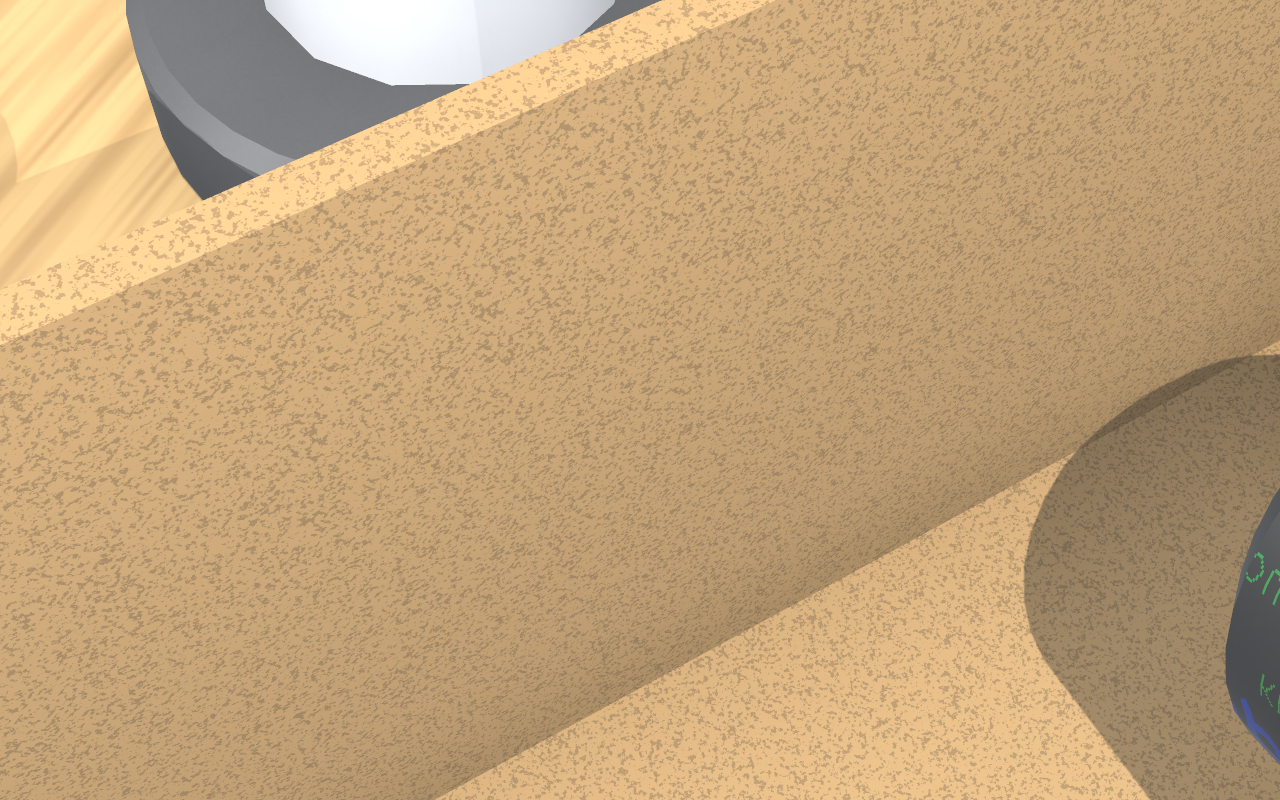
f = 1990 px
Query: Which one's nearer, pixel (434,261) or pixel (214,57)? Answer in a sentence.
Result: Checking pixel (434,261) against pixel (214,57), the one with less depth is pixel (434,261).
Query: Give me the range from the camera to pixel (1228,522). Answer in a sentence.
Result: The range from the camera to pixel (1228,522) is 389 millimeters.
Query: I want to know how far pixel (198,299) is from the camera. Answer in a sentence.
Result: Pixel (198,299) has a depth from the camera of 222 millimeters.
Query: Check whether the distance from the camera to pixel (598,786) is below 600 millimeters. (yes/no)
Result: Yes.
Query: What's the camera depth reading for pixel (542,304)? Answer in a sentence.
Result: The estimated depth of pixel (542,304) from the camera is 259 millimeters.
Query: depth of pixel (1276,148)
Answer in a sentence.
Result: From the lens, pixel (1276,148) is about 342 millimeters away.
